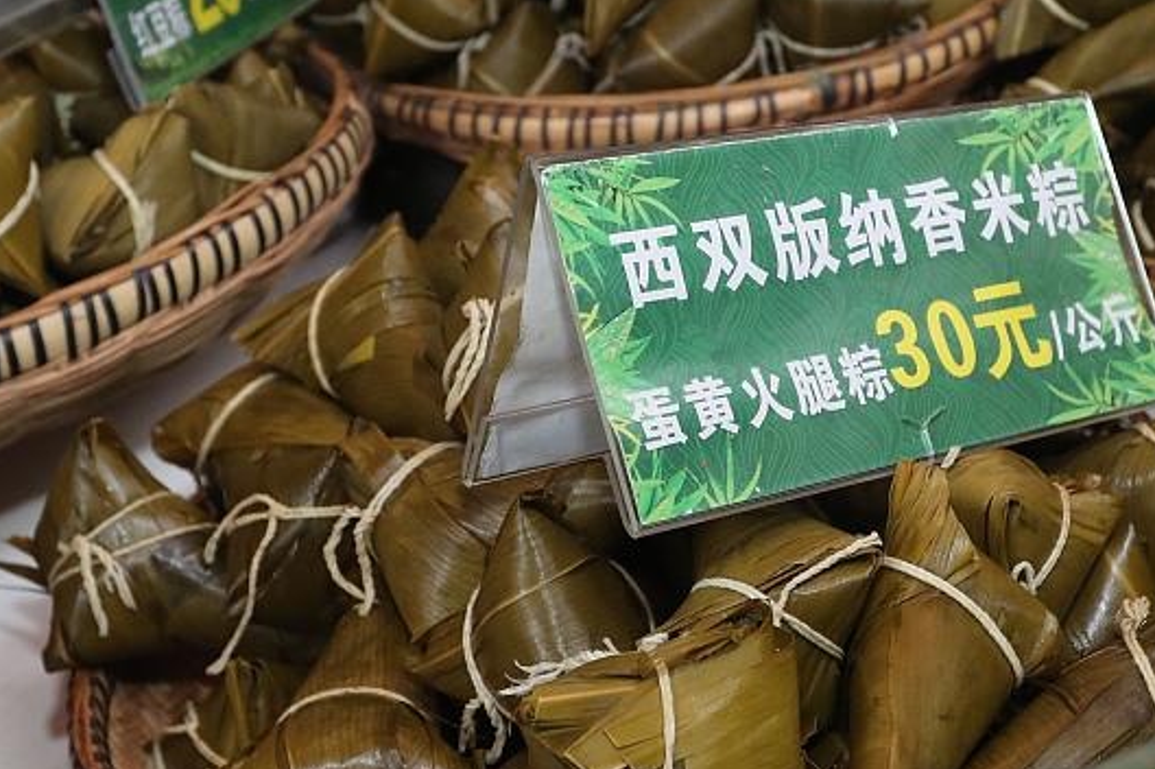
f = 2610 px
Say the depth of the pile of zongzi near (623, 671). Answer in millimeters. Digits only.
808
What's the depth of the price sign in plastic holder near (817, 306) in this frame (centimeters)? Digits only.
88.3
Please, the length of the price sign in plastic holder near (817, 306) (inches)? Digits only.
8.7
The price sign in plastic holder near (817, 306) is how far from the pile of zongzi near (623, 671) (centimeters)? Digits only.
14.8
